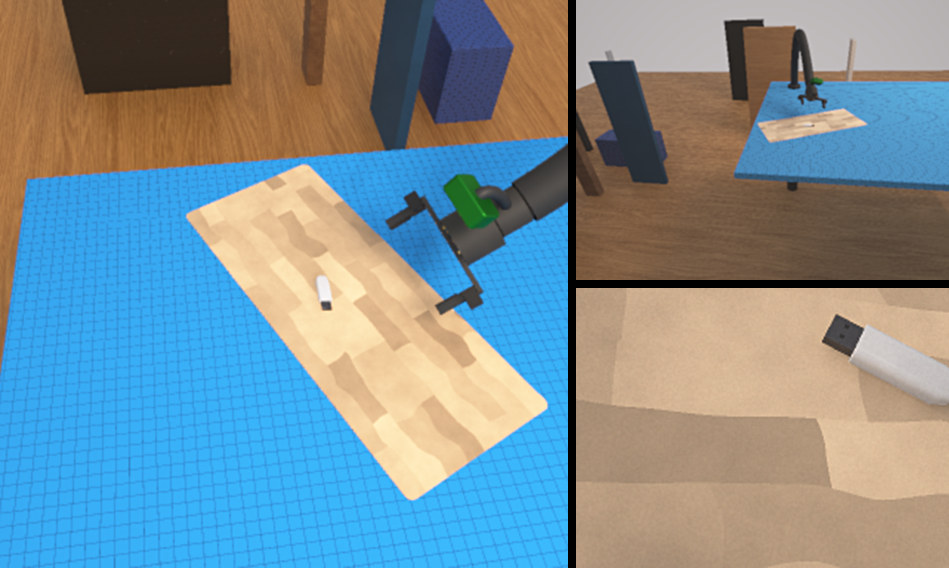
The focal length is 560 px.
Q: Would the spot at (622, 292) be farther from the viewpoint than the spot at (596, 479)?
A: Yep.
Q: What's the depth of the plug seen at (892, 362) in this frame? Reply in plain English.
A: In this image, the depth of the plug seen at (892, 362) is roughly 19.7 cm.
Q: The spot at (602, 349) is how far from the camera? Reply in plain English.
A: As far as I can tell, the spot at (602, 349) is 18.7 cm from the camera.
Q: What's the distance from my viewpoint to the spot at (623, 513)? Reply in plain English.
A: Seen from the camera, the spot at (623, 513) lies at a depth of 16.6 cm.
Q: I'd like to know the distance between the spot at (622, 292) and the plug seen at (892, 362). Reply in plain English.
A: Taking depth into account, the spot at (622, 292) and the plug seen at (892, 362) are 9.8 cm apart.
